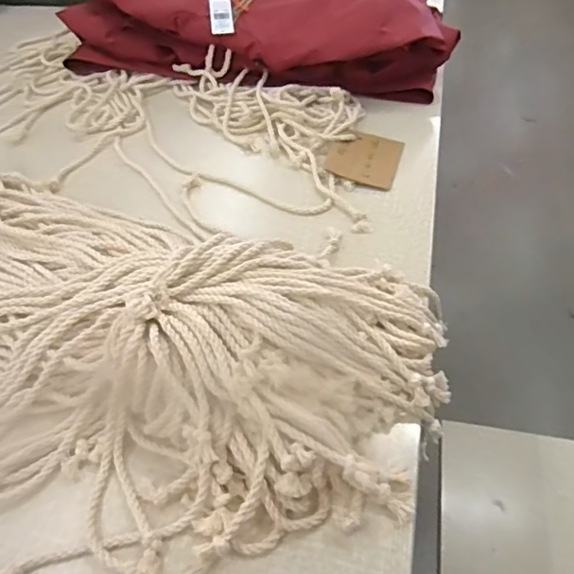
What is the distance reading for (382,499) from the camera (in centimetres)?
40.2

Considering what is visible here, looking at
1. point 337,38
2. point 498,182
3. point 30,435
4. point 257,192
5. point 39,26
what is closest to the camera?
point 30,435

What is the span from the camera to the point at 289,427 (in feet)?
1.33

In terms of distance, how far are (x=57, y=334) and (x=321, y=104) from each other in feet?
1.64

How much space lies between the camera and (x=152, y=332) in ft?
1.43

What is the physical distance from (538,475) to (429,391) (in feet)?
1.21

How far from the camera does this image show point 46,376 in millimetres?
460

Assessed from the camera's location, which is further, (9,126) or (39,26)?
(39,26)

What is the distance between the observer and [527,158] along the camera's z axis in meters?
1.99

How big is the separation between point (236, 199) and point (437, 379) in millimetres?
338

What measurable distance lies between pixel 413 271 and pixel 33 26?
916 mm

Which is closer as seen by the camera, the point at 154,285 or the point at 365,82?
the point at 154,285

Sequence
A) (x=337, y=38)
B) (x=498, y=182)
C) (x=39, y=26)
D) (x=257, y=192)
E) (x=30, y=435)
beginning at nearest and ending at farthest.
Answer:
1. (x=30, y=435)
2. (x=257, y=192)
3. (x=337, y=38)
4. (x=39, y=26)
5. (x=498, y=182)

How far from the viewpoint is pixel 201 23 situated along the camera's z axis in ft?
2.59

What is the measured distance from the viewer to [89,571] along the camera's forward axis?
38.6cm

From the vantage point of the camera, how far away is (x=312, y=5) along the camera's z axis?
784 mm

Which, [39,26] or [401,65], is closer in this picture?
[401,65]

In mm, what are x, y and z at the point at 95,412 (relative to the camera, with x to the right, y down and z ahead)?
(-163, 107, 461)

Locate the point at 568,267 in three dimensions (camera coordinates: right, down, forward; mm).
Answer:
(888, -63, 1648)

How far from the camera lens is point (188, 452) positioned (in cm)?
41.5

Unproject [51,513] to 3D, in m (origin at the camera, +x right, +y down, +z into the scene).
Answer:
(-0.179, 0.173, 0.414)

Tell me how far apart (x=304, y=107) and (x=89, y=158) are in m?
0.30

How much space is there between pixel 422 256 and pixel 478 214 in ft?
4.25
